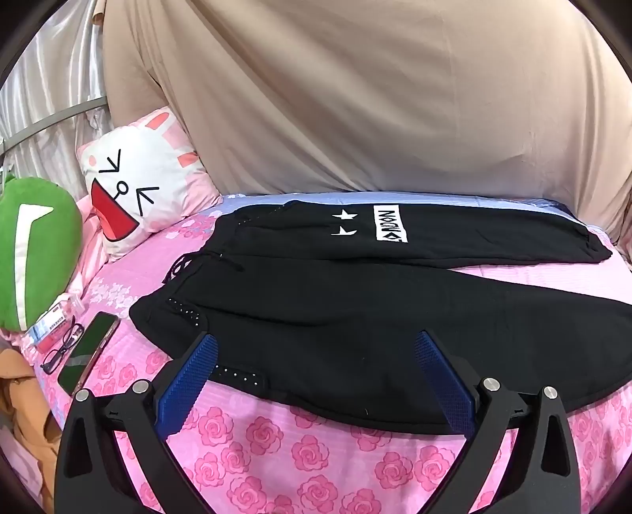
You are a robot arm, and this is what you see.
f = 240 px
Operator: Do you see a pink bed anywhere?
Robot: yes
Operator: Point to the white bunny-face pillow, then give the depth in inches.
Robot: (138, 190), 17.8 inches
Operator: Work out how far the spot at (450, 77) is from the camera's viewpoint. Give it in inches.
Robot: 11.0
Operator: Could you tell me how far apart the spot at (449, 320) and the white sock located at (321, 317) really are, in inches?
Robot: not in the image
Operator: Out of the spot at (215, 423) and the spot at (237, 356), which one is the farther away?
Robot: spot at (237, 356)
